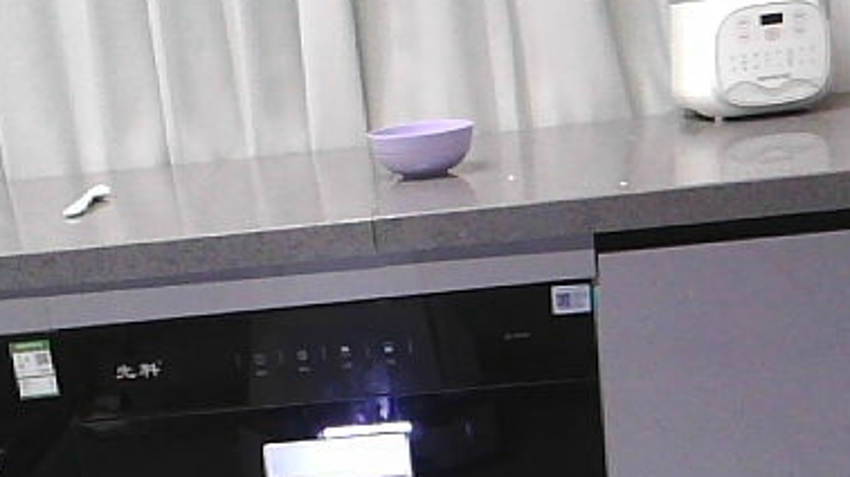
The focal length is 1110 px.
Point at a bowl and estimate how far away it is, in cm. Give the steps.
Location: (417, 151)
Edge pixels: (374, 156), (468, 143)
Apparent size = √((468 − 374)² + (156 − 143)²) = 95 px
Physical size ≈ 11.4 cm
Depth = focal length × physical size / apparent size = 1110 × 11.4 / 95 = 133.2 cm
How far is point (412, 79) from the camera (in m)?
1.756
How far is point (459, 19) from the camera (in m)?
1.706
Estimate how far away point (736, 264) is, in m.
1.144
